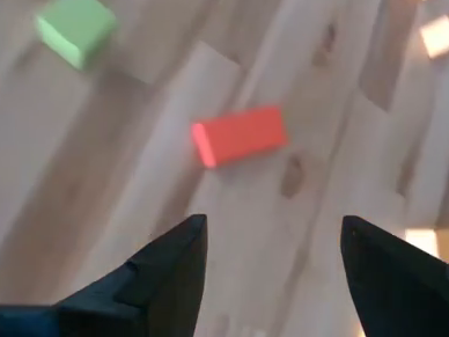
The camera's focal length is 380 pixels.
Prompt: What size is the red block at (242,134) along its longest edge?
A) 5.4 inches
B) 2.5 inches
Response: B)

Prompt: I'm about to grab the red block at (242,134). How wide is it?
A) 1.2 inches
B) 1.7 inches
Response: A)

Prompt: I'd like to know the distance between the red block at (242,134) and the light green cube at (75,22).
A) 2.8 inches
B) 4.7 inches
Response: B)

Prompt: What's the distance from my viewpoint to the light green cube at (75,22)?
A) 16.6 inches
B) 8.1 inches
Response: B)

